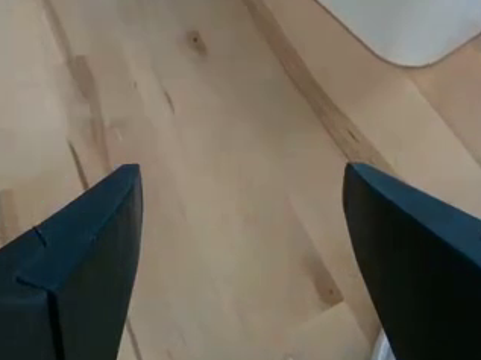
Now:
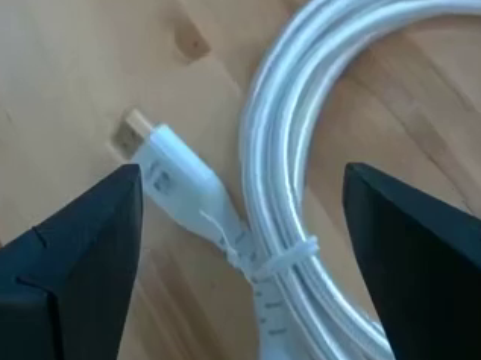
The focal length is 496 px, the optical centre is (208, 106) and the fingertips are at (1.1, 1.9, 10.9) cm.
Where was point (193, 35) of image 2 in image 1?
[329, 283]
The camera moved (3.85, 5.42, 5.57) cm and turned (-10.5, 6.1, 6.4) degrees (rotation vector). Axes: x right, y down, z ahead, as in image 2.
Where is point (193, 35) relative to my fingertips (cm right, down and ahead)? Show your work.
In image 1: (329, 283)
Lens distortion: small
Without the rotation = (329, 283) rotated by (10.5, -6.1, -6.4) degrees = (283, 173)
Shift in y = 173 − 35 = 138 px
Pixels from centre = 173 − 106 = 67 px
Depth = (focal length × move down − pixels from centre × move ahead) ÷ shift = (496 × 5.42 − 67 × 5.57) ÷ 138 = (2688.32 − 373.19) ÷ 138 = 2315.13 ÷ 138 = 16.8 cm
Right of the camera = (x − centre x) × depth ÷ focal length = (193 − 208) × 16.8 ÷ 496 = -0.5 cm
Down from the camera = (y − centre y) × depth ÷ focal length = (35 − 106) × 16.8 ÷ 496 = -2.4 cm
Offset = (right, down, depth) − fingertips = (-0.5, -2.4, 16.8) − (1.1, 1.9, 10.9) = (-1.6, -4.3, 5.9) cm
Between the fingers? no
